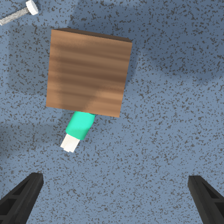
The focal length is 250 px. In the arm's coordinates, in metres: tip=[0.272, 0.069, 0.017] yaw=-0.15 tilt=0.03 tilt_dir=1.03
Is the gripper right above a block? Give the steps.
Block: pixel (87, 71)
Going straight down, the gripper lands at: (115, 118)
Gap right in the picture ≈ -0.017 m
Gap up in the picture ≈ 0.048 m
Picture right, in the arm's axes = (cos(yaw), sin(yaw)) = (cos(-0.15), sin(-0.15)) = (0.989, -0.149)
Picture up, in the arm's axes = (-sin(yaw), cos(yaw)) = (0.149, 0.989)
Move = gap right * picture right + gap up * picture up = -0.017 * (0.989, -0.149) + 0.048 * (0.149, 0.989) = (-0.010, 0.050) m
Goal = tip + move = (0.272, 0.069) + (-0.010, 0.050) = (0.262, 0.119) m
Length of the move = sqrt((-0.010)^2 + 0.050^2) = 0.051 m
Lined up (within 0.02 m)? 0.051 >= 0.02, so no
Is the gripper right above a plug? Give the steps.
Plug: pixel (77, 129)
Going straight down, the gripper lands at: (115, 118)
Gap right in the picture ≈ -0.031 m
Gap up in the picture ≈ -0.005 m
Picture right, in the arm's axes = (cos(yaw), sin(yaw)) = (cos(-0.15), sin(-0.15)) = (0.989, -0.149)
Picture up, in the arm's axes = (-sin(yaw), cos(yaw)) = (0.149, 0.989)
Move = gap right * picture right + gap up * picture up = -0.031 * (0.989, -0.149) + (-0.005) * (0.149, 0.989) = (-0.031, 0.000) m
Goal = tip + move = (0.272, 0.069) + (-0.031, 0.000) = (0.241, 0.069) m
Length of the move = sqrt((-0.031)^2 + 0.000^2) = 0.031 m
Lined up (within 0.02 m)? 0.031 >= 0.02, so no
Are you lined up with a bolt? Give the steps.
Bolt: pixel (20, 13)
Going straight down, the gripper lands at: (115, 118)
Gap right in the picture ≈ -0.068 m
Gap up in the picture ≈ 0.081 m
Picture right, in the arm's axes = (cos(yaw), sin(yaw)) = (cos(-0.15), sin(-0.15)) = (0.989, -0.149)
Picture up, in the arm's axes = (-sin(yaw), cos(yaw)) = (0.149, 0.989)
Move = gap right * picture right + gap up * picture up = -0.068 * (0.989, -0.149) + 0.081 * (0.149, 0.989) = (-0.055, 0.090) m
Goal = tip + move = (0.272, 0.069) + (-0.055, 0.090) = (0.217, 0.159) m
Length of the move = sqrt((-0.055)^2 + 0.090^2) = 0.105 m
Lined up (within 0.02 m)? 0.105 >= 0.02, so no
